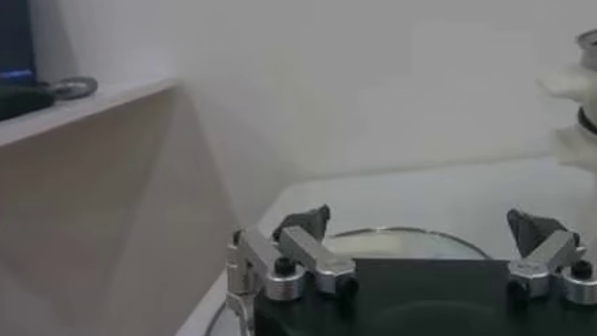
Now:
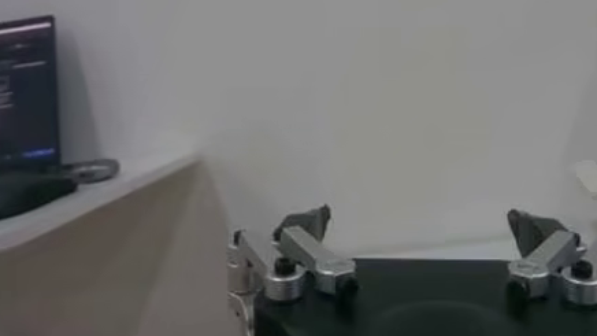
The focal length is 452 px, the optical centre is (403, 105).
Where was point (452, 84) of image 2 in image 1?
[432, 9]
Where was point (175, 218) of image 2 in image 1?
[157, 143]
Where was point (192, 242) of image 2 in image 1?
[175, 166]
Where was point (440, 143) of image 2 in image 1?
[419, 69]
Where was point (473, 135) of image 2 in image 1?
[452, 61]
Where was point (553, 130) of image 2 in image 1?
[531, 58]
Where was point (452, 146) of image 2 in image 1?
[431, 72]
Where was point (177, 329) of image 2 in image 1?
[163, 250]
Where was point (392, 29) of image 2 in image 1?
out of view
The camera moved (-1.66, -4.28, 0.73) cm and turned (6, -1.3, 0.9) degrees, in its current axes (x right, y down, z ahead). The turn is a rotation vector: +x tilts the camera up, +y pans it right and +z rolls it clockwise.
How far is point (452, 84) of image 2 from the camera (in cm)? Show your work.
Same point in image 1: (432, 9)
Lens distortion: small
With the camera's turn undone = (432, 9) rotated by (-6, 1.3, -0.9) degrees = (441, 57)
Shift in y = 57 - 84 = -27 px
Pixels from centre = 57 - 105 = -48 px
Depth = (focal length * move down - pixels from centre * move ahead) / shift = (452 * (-4.28) - (-48) * 0.73) / (-27) = (-1934.56 - (-35.04)) / (-27) = -1899.52 / (-27) = 70.4 cm
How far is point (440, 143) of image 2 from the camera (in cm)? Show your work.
Same point in image 1: (419, 69)
Lens distortion: small
With the camera's turn undone = (419, 69) rotated by (-6, 1.3, -0.9) degrees = (429, 116)
Shift in y = 116 - 143 = -27 px
Pixels from centre = 116 - 105 = 11 px
Depth = (focal length * move down - pixels from centre * move ahead) / shift = (452 * (-4.28) - 11 * 0.73) / (-27) = (-1934.56 - 8.03) / (-27) = -1942.59 / (-27) = 71.9 cm
